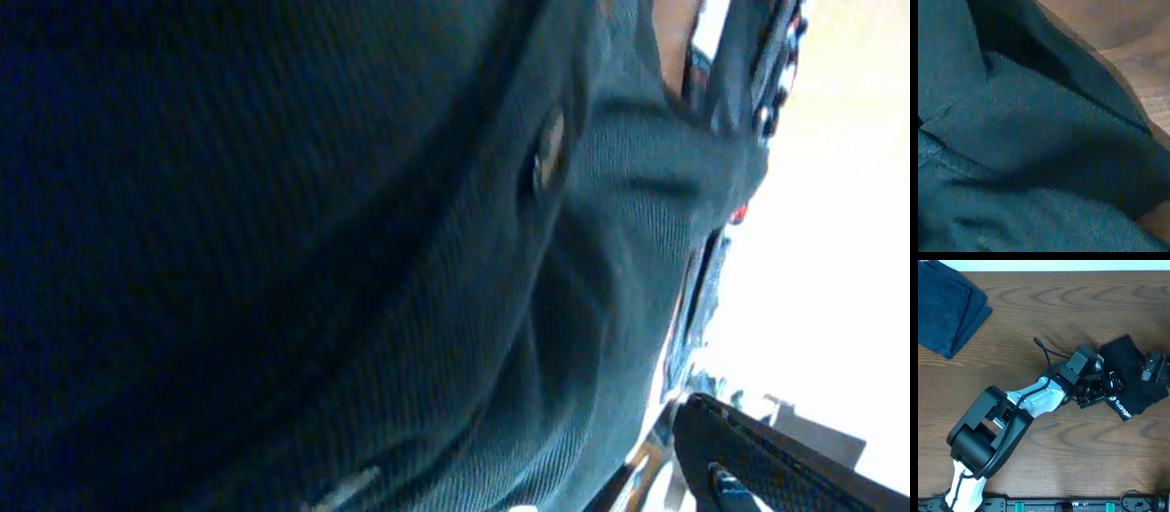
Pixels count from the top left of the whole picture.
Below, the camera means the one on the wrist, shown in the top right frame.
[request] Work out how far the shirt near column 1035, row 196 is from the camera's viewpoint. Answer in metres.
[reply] 0.237 metres
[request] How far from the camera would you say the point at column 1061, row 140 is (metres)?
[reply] 0.237 metres
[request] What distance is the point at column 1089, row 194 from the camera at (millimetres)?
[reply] 242 millimetres
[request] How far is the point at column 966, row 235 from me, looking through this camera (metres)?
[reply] 0.239 metres
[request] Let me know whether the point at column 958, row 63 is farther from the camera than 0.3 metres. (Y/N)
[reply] N
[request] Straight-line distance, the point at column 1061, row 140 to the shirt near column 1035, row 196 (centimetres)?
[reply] 3.0 centimetres
